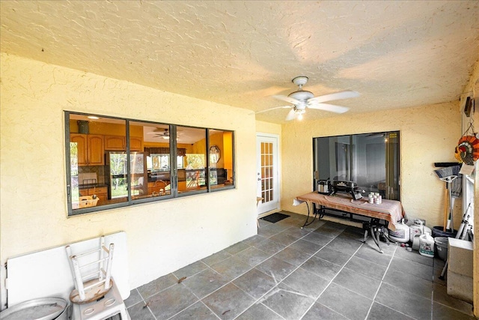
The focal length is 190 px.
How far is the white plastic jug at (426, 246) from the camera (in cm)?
278.7
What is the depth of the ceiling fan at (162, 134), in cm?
257.8
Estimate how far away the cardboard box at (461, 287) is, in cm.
198.9
